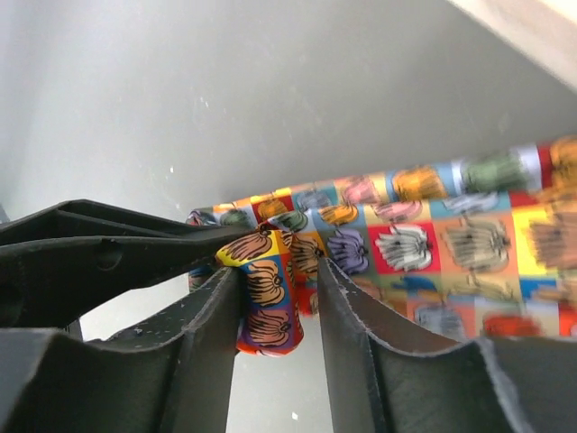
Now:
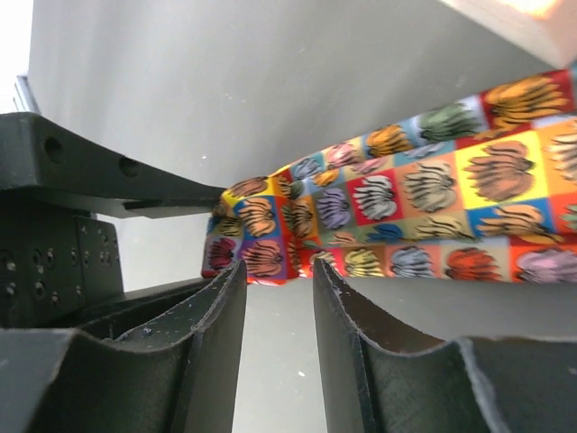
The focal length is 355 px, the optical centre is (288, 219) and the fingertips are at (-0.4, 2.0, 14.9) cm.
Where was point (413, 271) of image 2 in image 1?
[440, 328]
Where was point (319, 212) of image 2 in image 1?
[330, 252]
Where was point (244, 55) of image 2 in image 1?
[227, 57]
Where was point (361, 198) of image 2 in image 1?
[387, 246]
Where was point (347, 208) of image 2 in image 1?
[366, 254]
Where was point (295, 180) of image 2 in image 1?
[297, 210]
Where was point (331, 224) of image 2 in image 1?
[344, 267]
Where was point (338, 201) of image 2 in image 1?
[355, 245]
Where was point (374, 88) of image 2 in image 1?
[397, 116]
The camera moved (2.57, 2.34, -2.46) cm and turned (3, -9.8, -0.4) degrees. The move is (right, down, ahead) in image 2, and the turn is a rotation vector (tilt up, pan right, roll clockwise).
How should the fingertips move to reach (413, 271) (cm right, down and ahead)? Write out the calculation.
Same point in image 1: (440, 328)
Lens distortion: small
Without the rotation = (440, 328) rotated by (-3, 9.8, 0.4) degrees = (521, 362)
Parallax in x = 521 - 413 = 108 px
Pixels from centre = 521 - 288 = 233 px
Depth = (focal length × move right - pixels from centre × move ahead) / parallax = (355 × 2.57 - 233 × (-2.46)) / 108 = (912.35 - (-573.18)) / 108 = 1485.53 / 108 = 13.8 cm
Right of the camera = (x - centre x) × depth / focal length = (413 - 288) × 13.8 / 355 = 4.9 cm
Down from the camera = (y - centre y) × depth / focal length = (271 - 219) × 13.8 / 355 = 2.0 cm
From the fingertips = (right, down, depth) - fingertips = (4.9, 2.0, 13.8) - (-0.4, 2.0, 14.9) = (5.3, 0.0, -1.1) cm
Is that point where the fingertips would close? no
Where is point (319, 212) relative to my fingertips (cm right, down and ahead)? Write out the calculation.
Same point in image 1: (330, 252)
Lens distortion: small
Without the rotation = (330, 252) rotated by (-3, 9.8, 0.4) degrees = (394, 273)
Parallax in x = 394 - 319 = 75 px
Pixels from centre = 394 - 288 = 106 px
Depth = (focal length × move right - pixels from centre × move ahead) / parallax = (355 × 2.57 - 106 × (-2.46)) / 75 = (912.35 - (-260.76)) / 75 = 1173.11 / 75 = 15.6 cm
Right of the camera = (x - centre x) × depth / focal length = (319 - 288) × 15.6 / 355 = 1.4 cm
Down from the camera = (y - centre y) × depth / focal length = (212 - 219) × 15.6 / 355 = -0.3 cm
From the fingertips = (right, down, depth) - fingertips = (1.4, -0.3, 15.6) - (-0.4, 2.0, 14.9) = (1.8, -2.3, 0.7) cm
Is that point where the fingertips would close? no
